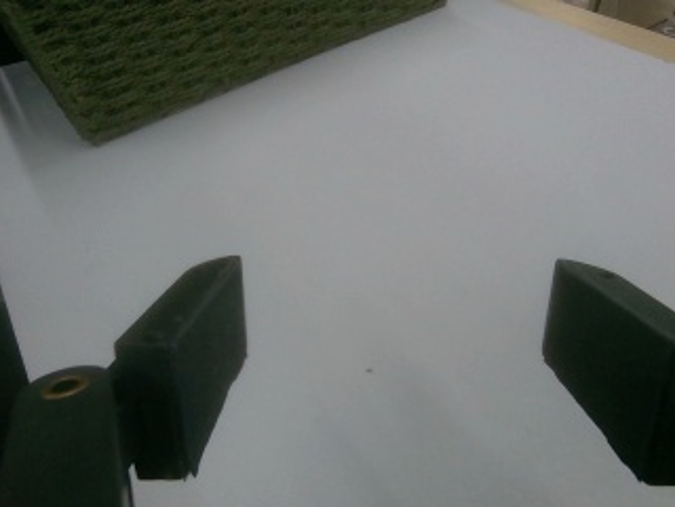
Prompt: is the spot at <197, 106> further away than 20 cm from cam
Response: yes

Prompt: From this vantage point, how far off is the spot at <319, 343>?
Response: 22 cm

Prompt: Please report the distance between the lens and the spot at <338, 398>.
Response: 20 cm

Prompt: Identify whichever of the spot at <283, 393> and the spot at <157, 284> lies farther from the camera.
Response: the spot at <157, 284>

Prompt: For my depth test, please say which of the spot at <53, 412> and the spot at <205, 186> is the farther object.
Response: the spot at <205, 186>

